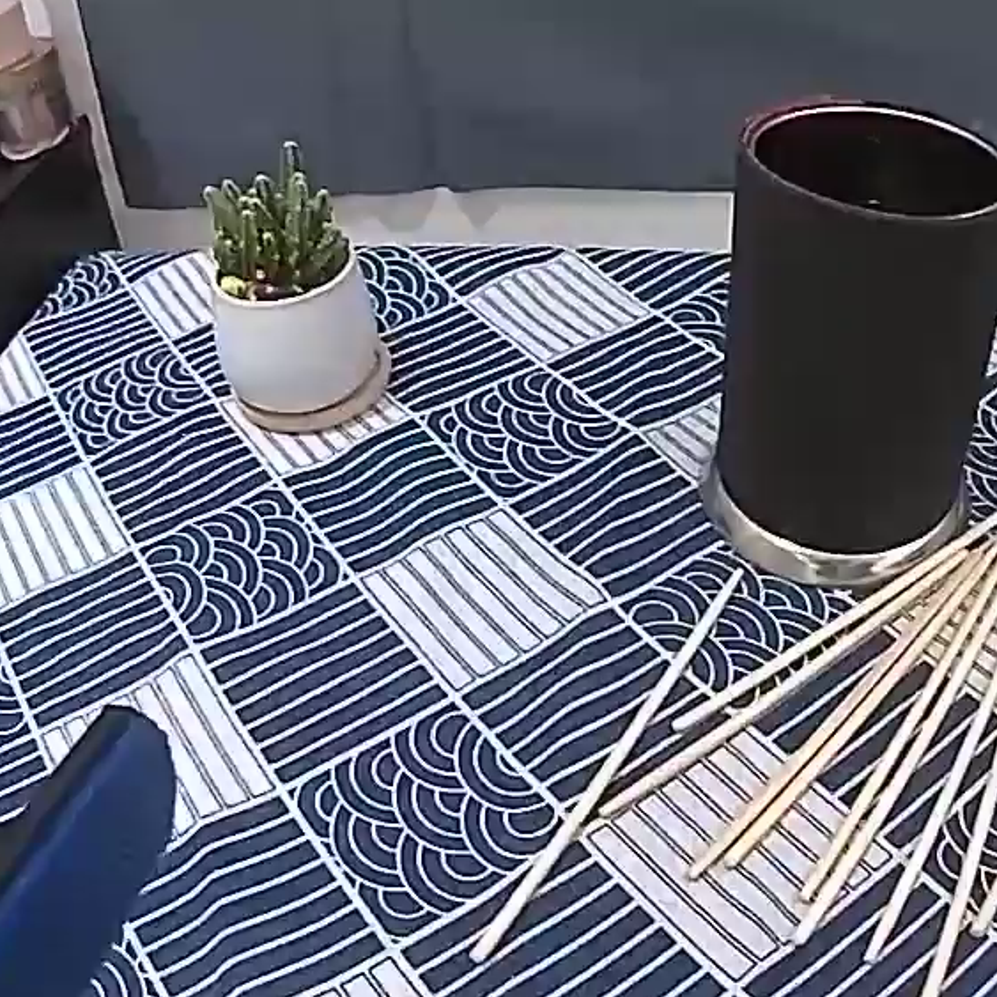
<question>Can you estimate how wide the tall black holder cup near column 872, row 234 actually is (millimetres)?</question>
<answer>about 97 millimetres</answer>
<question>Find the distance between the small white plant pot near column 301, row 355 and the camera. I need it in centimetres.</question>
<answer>about 49.1 centimetres</answer>
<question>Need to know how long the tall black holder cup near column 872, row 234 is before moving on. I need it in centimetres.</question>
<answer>about 19.5 centimetres</answer>
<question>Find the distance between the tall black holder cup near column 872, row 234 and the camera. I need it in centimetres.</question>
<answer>about 34.9 centimetres</answer>
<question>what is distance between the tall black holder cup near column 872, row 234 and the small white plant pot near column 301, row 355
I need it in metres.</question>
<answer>about 0.271 metres</answer>
